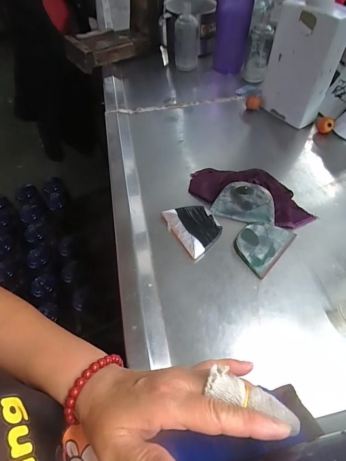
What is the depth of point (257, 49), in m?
0.605
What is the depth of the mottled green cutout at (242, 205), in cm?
39.8
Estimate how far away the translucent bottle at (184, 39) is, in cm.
64.1
